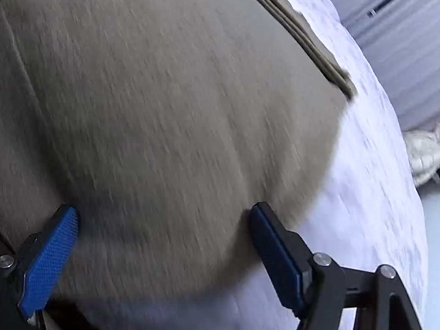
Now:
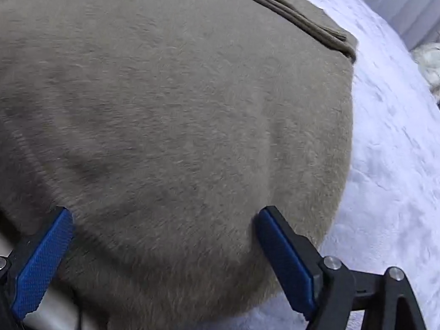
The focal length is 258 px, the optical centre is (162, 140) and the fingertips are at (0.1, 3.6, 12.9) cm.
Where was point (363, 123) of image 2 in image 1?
[346, 154]
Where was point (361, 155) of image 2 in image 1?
[338, 175]
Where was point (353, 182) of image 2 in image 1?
[325, 195]
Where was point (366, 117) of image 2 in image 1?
[349, 151]
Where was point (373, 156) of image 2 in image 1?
[349, 183]
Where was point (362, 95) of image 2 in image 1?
[349, 132]
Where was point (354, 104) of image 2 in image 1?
[341, 134]
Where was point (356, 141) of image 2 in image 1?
[336, 163]
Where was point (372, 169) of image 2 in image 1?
[346, 193]
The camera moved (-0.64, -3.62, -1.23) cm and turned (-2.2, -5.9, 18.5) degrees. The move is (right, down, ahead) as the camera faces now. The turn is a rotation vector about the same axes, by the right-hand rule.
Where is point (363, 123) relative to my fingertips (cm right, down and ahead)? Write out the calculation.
In image 1: (346, 154)
Lens distortion: too large to triangulate
Estimated depth ≈ 19.0 cm
Right of the camera ≈ 19.1 cm
Down from the camera ≈ -1.6 cm
Offset = (right, down, depth) − fingertips = (19.1, -1.6, 19.0) − (0.1, 3.6, 12.9) = (19.0, -5.2, 6.1) cm
Is that point where the fingertips would close? no
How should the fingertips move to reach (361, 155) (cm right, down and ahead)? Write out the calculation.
In image 1: (338, 175)
Lens distortion: too large to triangulate
Estimated depth ≈ 16.0 cm
Right of the camera ≈ 15.8 cm
Down from the camera ≈ 1.1 cm
Offset = (right, down, depth) − fingertips = (15.8, 1.1, 16.0) − (0.1, 3.6, 12.9) = (15.7, -2.5, 3.1) cm
Is that point where the fingertips would close? no
